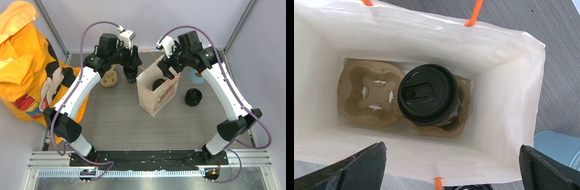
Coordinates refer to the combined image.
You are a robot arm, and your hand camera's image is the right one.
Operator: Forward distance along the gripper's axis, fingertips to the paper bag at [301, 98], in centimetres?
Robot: Approx. 8 centimetres.
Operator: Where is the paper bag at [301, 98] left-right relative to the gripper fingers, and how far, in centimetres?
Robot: Roughly 15 centimetres left.
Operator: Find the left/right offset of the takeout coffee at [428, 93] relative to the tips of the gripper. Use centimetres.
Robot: Something like 4 centimetres left.
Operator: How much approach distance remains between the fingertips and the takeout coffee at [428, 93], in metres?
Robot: 0.15 metres or so.
